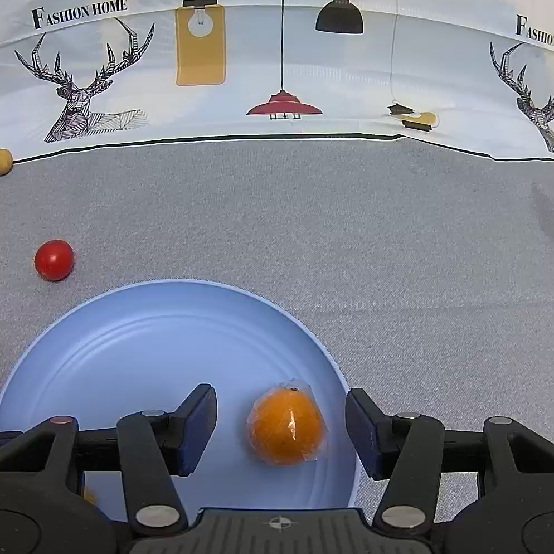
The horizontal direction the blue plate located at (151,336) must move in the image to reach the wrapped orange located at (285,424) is right.
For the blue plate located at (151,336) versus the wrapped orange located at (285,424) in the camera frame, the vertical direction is up.
